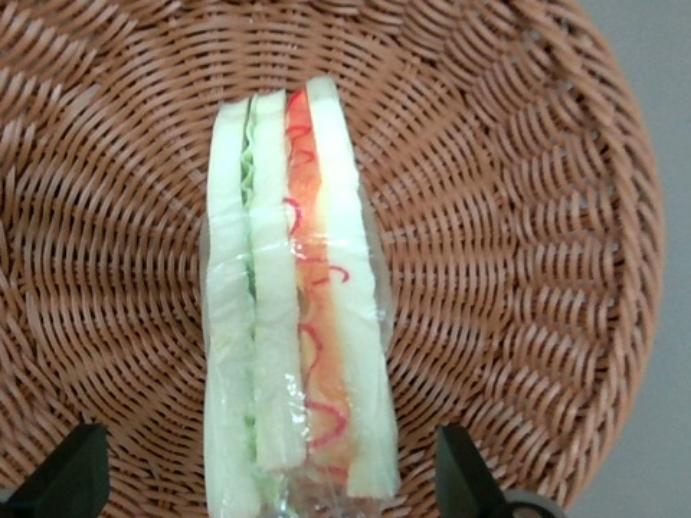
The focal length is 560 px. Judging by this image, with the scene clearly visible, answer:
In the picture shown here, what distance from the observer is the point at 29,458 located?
0.226 metres

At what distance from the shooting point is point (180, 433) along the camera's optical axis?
0.249 metres

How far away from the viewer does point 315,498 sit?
134 millimetres

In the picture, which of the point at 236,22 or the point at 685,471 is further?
the point at 685,471

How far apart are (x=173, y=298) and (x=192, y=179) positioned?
52 millimetres

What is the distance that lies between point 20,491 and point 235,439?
1.84 inches

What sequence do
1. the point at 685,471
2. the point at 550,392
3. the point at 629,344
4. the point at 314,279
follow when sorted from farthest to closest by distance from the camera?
the point at 685,471 > the point at 550,392 > the point at 629,344 > the point at 314,279

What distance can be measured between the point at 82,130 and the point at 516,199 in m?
0.184

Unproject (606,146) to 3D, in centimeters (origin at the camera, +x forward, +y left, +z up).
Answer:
(20.0, -9.2, 4.0)

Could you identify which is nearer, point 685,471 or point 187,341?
point 187,341

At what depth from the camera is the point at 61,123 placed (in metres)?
0.224

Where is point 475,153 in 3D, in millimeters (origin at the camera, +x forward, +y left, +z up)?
(238, -55, 45)

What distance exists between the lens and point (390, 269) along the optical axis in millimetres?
243

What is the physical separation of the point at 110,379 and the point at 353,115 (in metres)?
0.156

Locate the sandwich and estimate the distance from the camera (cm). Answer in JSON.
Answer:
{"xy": [292, 320], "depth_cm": 14.5}

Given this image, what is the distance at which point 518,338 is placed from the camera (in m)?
0.246

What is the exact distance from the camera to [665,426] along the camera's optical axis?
28.2 cm

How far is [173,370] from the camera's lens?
0.245m
